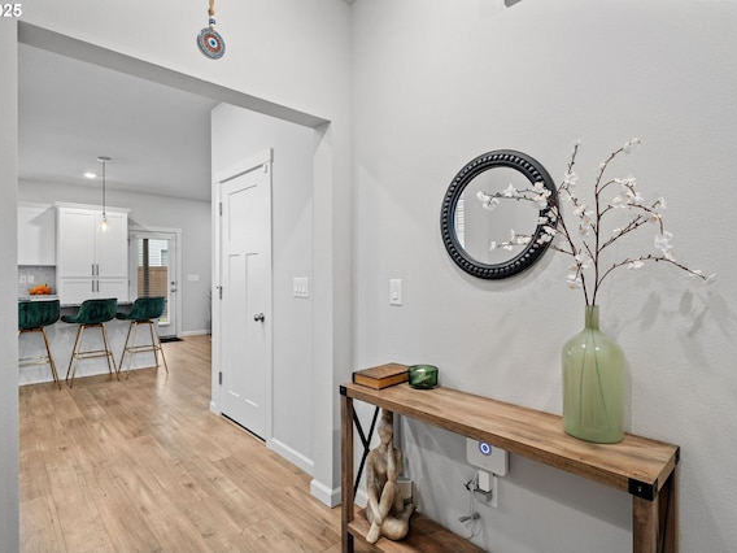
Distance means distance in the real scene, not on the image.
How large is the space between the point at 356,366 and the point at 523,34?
1722mm

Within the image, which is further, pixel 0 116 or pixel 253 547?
pixel 253 547

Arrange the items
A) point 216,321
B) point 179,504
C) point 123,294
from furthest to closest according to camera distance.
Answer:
point 123,294
point 216,321
point 179,504

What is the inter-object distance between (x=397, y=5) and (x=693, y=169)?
1550 mm

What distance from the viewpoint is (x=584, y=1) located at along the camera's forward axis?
1329 millimetres

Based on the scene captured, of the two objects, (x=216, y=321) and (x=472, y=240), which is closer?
(x=472, y=240)

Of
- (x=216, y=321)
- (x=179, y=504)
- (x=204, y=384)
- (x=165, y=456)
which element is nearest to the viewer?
(x=179, y=504)

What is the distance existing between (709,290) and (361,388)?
1.24 meters

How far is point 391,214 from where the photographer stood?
201cm

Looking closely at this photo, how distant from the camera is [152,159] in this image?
531cm

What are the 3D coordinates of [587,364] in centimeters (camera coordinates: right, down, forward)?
(64, 26, 115)

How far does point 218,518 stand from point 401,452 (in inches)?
41.2

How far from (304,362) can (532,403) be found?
1.54m

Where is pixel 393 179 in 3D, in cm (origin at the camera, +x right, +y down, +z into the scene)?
(13, -48, 199)

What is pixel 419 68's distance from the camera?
1.87m

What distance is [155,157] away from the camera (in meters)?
5.25

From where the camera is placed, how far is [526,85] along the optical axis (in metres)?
1.48

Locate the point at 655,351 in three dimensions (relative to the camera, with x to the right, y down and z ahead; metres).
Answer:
(0.86, 0.22, 1.18)

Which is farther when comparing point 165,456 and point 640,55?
point 165,456

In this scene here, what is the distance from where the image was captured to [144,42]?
1538mm

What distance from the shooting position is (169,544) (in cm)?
191

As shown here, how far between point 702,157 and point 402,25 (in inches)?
57.1

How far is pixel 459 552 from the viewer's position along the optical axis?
156 cm
